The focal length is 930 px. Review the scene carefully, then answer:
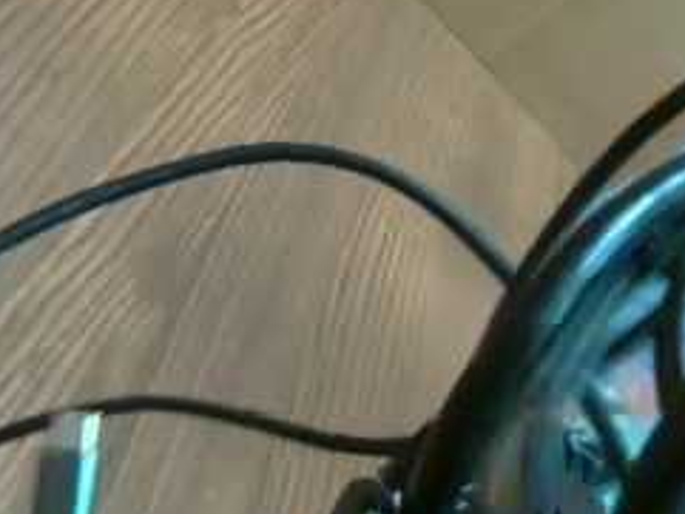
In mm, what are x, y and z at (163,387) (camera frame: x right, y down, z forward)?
(-94, 69, 510)

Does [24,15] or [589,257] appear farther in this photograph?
[24,15]

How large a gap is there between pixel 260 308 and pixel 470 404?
49.9cm

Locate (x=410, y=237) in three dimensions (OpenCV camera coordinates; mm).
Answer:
(56, -16, 737)

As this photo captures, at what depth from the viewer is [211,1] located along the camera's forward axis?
70.5 centimetres

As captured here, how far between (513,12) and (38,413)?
2.213 feet

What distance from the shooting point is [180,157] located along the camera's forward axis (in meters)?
0.60

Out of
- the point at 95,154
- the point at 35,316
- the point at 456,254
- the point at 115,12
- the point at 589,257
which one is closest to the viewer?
the point at 589,257

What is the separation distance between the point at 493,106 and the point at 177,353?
54.4 centimetres

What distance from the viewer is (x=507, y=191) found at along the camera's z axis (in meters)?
0.89

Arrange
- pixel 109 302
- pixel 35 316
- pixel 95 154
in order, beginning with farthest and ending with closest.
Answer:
pixel 95 154, pixel 109 302, pixel 35 316

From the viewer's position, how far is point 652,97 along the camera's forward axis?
969 millimetres

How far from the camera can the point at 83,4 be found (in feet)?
1.99

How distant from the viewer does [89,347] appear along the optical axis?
0.49 meters

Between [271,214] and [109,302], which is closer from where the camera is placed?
[109,302]

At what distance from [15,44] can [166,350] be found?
202 mm

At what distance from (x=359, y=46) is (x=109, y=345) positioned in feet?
1.39

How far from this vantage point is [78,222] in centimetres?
52.3

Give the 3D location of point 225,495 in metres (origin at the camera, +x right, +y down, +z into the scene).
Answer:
(-0.060, 0.125, 0.504)

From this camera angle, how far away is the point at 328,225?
673 mm

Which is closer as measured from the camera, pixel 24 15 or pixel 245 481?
pixel 245 481

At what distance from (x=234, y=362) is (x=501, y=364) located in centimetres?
47.0

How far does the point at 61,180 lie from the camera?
0.53 m
